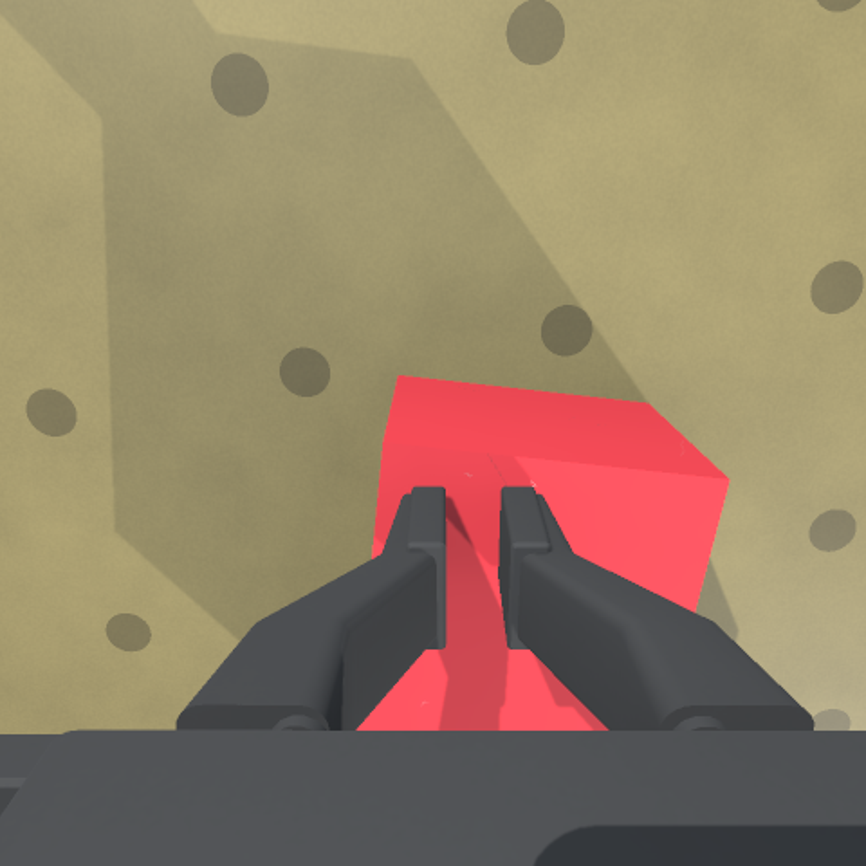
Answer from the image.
In the wrist camera image, the vertical offset of the block from the gripper's pointing line is 5 millimeters up.
The approach-axis offset between the TCP and the spot at pixel (574, 60) is 52 millimeters.
Projected onto the approach axis, the distance from the fingertips to the spot at pixel (444, 435) comes to 9 millimeters.
To center the spot at pixel (574, 60) on the tool axis, the gripper moves 21 millimeters to the right and 76 millimeters up.
In the plane perpendicular to the gripper's axis, the tool must move to align with the spot at pixel (444, 435) by 5 millimeters to the left and 14 millimeters up.
